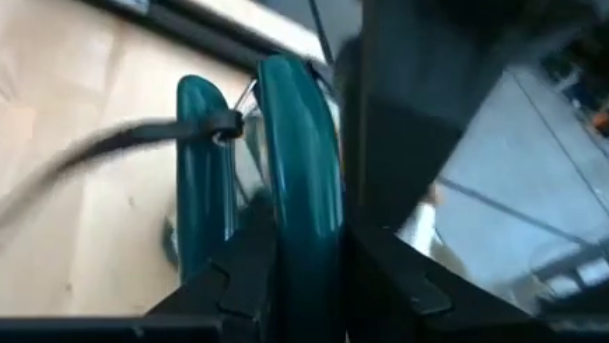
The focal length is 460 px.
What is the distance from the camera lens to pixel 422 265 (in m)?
0.076

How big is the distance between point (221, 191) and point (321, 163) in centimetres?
3.4

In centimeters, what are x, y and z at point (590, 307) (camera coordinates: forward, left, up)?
(210.0, -122.4, -58.2)

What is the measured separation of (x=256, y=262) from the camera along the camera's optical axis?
0.074 meters

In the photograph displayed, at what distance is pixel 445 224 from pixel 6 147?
7.846ft

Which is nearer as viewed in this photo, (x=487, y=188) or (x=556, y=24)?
(x=556, y=24)

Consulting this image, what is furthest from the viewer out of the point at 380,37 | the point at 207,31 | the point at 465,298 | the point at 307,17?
the point at 307,17

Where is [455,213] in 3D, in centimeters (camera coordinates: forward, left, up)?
(262.0, -83.2, -23.0)

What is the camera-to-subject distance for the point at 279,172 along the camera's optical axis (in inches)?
3.40

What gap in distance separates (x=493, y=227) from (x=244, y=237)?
296.8 cm

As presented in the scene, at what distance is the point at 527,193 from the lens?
137.75 inches

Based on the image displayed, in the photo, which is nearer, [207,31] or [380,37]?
[380,37]

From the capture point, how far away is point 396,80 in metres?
0.126

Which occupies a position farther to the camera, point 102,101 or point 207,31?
point 207,31

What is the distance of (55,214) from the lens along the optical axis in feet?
0.992

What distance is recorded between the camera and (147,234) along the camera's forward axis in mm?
342

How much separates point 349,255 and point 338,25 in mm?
3281

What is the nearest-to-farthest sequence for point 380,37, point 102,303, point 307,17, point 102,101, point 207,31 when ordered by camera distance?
point 380,37, point 102,303, point 102,101, point 207,31, point 307,17

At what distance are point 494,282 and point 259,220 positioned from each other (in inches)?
102.05

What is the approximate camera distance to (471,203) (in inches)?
110.99

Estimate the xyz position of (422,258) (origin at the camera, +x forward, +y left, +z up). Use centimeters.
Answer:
(7.9, -2.0, -1.5)

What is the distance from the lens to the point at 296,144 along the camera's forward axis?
3.43 inches

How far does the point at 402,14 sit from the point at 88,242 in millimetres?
272
